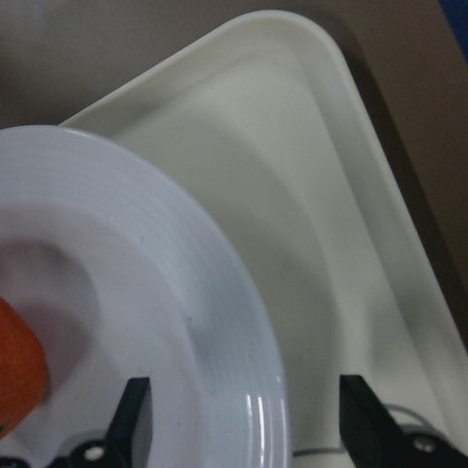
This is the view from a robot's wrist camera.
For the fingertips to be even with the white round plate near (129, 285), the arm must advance 1.7 in.
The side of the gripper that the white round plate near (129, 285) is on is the left.
